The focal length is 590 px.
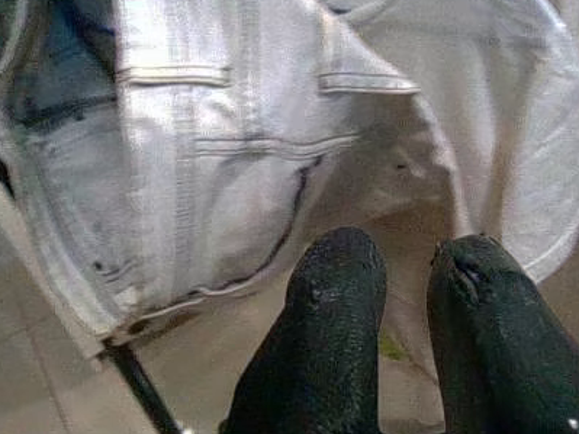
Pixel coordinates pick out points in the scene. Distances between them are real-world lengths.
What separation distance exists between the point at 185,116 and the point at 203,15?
0.049 meters

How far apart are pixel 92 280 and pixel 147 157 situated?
0.105 meters

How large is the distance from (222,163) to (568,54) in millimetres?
197

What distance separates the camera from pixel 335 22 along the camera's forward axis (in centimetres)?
27.8

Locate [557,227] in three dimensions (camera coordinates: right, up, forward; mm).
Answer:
(174, -7, 368)

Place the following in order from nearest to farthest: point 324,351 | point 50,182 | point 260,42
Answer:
point 324,351 < point 260,42 < point 50,182

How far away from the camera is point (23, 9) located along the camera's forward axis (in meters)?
0.379

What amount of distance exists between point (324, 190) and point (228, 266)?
0.070 metres

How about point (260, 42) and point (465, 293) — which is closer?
point (465, 293)

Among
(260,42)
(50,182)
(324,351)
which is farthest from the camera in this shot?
(50,182)

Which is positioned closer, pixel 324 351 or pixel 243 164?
pixel 324 351

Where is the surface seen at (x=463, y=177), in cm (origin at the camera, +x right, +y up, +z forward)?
(11.1, 2.5, 36.7)

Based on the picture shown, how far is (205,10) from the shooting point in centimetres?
28.9

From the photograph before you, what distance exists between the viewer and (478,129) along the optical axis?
0.349 metres

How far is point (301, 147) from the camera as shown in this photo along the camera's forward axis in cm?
30.7

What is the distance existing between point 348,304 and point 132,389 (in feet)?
1.903

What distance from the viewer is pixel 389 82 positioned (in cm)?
28.0

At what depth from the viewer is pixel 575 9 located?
46.7 cm

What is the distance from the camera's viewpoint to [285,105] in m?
0.294

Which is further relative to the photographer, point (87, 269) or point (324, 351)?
point (87, 269)

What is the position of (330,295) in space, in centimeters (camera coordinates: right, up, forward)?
(0.5, -1.0, 7.6)

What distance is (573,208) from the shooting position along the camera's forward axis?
367 mm

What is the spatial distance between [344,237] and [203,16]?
22.5cm
